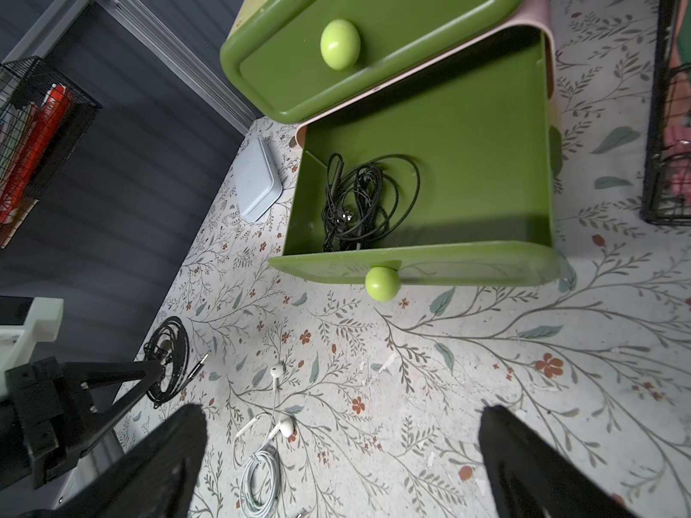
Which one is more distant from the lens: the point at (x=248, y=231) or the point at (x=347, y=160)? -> the point at (x=248, y=231)
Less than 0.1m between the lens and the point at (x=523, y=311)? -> no
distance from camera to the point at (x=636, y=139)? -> 0.231m
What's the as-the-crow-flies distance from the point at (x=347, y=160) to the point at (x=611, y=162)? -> 0.223m
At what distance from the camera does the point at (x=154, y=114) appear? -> 0.651m
